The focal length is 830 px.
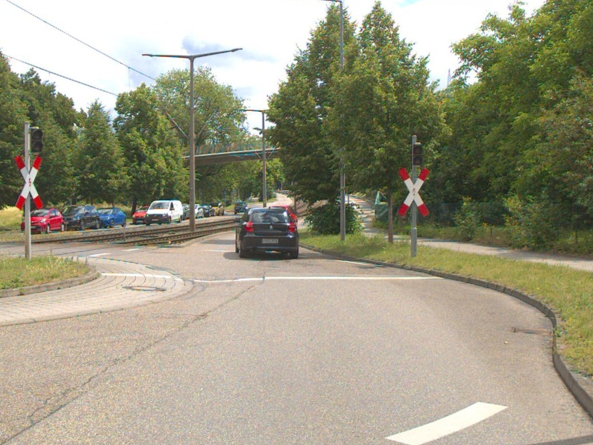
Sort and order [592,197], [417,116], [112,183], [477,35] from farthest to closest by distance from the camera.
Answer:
[112,183], [477,35], [417,116], [592,197]

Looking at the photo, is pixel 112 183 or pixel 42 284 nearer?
pixel 42 284

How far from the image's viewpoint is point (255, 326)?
10696 millimetres

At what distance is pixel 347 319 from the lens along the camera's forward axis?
1169 centimetres

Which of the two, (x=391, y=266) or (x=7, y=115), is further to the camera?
(x=7, y=115)

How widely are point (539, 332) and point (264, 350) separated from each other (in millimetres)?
3982

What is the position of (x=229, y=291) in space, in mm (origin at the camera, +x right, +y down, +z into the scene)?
(-1239, 1209, 15321)

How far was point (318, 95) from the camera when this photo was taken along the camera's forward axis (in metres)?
35.4

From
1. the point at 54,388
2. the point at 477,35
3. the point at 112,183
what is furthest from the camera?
the point at 112,183

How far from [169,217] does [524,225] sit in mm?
41302

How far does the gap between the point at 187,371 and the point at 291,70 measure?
1124 inches

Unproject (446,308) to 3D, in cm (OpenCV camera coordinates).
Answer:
(232, 127, 1316)

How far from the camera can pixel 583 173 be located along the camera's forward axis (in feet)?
74.6

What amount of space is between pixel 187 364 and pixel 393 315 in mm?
4847

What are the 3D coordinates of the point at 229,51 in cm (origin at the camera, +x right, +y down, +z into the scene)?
(-410, -992, 5036)

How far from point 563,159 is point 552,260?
463 centimetres

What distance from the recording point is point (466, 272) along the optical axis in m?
18.8

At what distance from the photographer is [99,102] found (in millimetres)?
68644

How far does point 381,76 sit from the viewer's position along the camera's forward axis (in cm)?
2635

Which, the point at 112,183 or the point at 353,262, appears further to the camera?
the point at 112,183

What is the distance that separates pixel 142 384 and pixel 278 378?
127cm

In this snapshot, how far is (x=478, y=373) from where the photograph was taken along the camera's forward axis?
26.8ft

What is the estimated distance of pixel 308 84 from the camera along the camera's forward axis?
114ft
